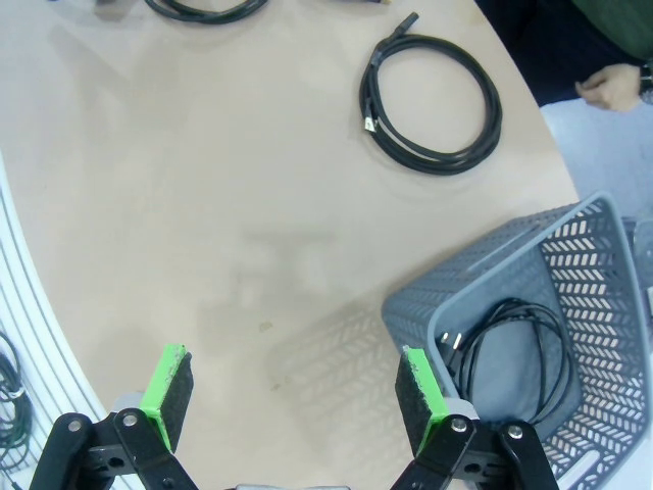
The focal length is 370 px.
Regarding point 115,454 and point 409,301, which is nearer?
point 115,454

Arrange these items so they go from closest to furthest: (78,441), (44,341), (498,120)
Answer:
(78,441)
(44,341)
(498,120)

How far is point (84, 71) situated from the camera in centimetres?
29.8

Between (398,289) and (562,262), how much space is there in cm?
19.3

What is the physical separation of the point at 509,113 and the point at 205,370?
43.0 centimetres

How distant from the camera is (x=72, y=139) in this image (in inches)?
11.72

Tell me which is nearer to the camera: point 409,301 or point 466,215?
point 409,301

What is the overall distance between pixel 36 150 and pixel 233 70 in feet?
0.739

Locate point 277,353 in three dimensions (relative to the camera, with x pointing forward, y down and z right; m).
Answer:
(0.331, 0.092, -0.046)

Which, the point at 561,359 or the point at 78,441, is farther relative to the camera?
the point at 561,359

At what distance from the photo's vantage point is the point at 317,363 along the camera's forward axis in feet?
1.106

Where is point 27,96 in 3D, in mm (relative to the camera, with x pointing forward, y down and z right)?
(285, -174, -332)

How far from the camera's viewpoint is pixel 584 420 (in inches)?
14.40

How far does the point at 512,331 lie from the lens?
0.370 m

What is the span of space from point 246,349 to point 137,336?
10.5cm

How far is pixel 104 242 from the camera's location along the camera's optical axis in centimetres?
30.4

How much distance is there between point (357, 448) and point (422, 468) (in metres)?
0.310

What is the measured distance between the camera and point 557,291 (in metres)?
0.377

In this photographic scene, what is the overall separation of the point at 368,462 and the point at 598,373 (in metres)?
0.299

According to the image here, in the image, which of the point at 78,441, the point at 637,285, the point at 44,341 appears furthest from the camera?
the point at 44,341

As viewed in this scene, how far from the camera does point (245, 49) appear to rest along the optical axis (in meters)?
0.329

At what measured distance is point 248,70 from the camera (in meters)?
0.329

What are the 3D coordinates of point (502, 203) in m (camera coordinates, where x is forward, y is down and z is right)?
(0.374, -0.055, 0.193)
